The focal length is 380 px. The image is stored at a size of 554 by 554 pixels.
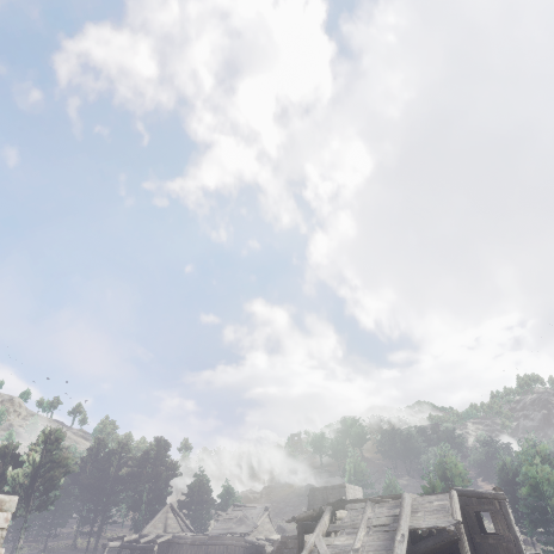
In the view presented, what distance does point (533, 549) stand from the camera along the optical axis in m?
43.9

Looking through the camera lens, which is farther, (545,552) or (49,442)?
(49,442)

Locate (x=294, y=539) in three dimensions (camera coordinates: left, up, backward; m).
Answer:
(-1.67, -22.18, -32.59)

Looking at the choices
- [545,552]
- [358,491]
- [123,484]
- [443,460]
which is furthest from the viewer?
[123,484]

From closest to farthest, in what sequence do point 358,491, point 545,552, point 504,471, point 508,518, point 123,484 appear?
point 508,518 < point 545,552 < point 358,491 < point 504,471 < point 123,484

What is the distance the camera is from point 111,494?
60.3 meters

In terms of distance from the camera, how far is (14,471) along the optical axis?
4002 cm

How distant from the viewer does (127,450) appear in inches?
2519

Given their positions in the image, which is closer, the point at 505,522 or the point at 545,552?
the point at 505,522

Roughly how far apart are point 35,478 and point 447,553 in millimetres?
40545

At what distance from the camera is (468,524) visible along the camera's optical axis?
18.9 metres

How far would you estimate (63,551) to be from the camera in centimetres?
6055

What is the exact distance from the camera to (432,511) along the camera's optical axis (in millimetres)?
18677

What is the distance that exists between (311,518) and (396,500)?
5.45 meters

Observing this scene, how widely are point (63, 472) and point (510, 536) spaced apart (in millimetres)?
42477

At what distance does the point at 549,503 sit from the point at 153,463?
181 feet

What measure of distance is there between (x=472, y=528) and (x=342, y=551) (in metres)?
6.80

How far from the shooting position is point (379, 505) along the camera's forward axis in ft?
68.2

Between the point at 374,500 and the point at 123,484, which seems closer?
the point at 374,500

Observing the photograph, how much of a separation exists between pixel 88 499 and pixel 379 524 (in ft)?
184

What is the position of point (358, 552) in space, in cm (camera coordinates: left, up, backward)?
(-376, -1239, -1715)

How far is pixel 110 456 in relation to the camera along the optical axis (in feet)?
207

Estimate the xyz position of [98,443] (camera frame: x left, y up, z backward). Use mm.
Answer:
(32005, -30770, -72965)
